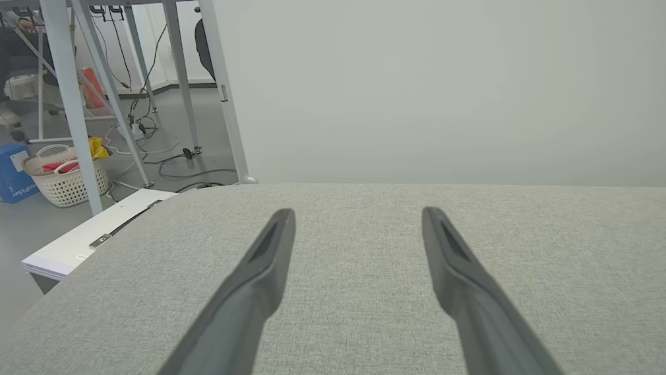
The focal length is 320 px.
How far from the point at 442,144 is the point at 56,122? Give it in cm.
Around 268.6 cm.
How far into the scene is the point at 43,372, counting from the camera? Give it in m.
0.238 m or so.
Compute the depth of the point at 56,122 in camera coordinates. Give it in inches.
Roughly 88.2 in from the viewpoint.
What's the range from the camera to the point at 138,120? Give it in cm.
I'd say 212.5 cm.
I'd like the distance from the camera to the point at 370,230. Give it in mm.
354 mm.
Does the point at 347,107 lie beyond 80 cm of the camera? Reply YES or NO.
NO
